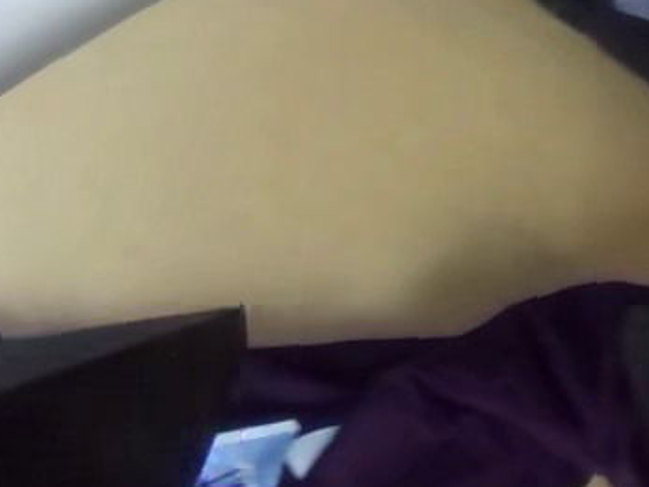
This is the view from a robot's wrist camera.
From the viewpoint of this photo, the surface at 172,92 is 40.1 centimeters away.
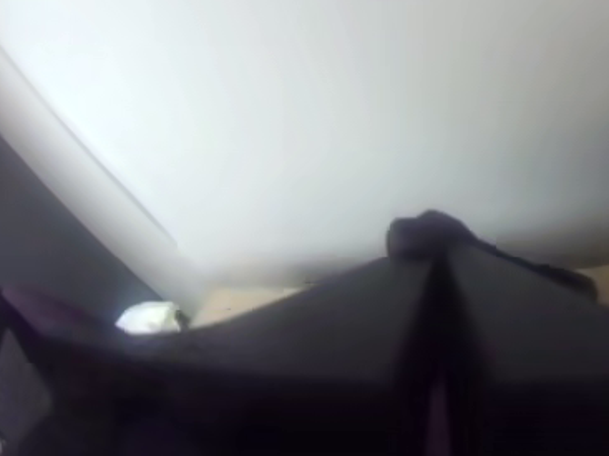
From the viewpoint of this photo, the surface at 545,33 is 42.5 centimeters away.
